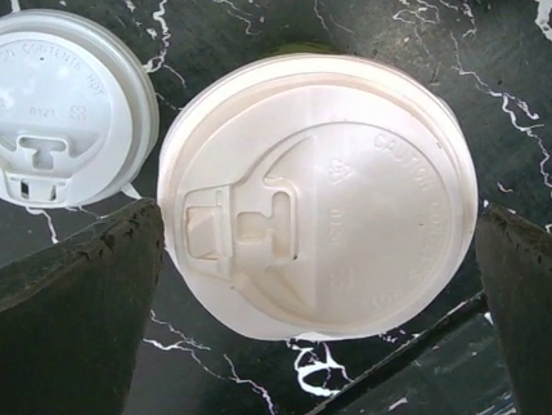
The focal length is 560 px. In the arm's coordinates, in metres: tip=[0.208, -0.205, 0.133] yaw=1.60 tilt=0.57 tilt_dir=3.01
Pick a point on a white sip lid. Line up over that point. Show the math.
White sip lid: at (319, 182)
Going straight down, the gripper lands at: (318, 209)
Gap right in the picture ≈ 0.000 m
Gap up in the picture ≈ 0.010 m
Picture right, in the arm's axes = (cos(yaw), sin(yaw)) = (cos(1.60), sin(1.60)) = (-0.029, 1.000)
Picture up, in the arm's axes = (-sin(yaw), cos(yaw)) = (-1.000, -0.029)
Move = gap right * picture right + gap up * picture up = 0.000 * (-0.029, 1.000) + 0.010 * (-1.000, -0.029) = (-0.010, 0.000) m
Target = tip + move = (0.208, -0.205) + (-0.010, 0.000) = (0.198, -0.205) m
Distance to move = sqrt((-0.010)^2 + 0.000^2) = 0.010 m
Lined up before the move (within 0.02 m)? 0.010 < 0.02, so yes
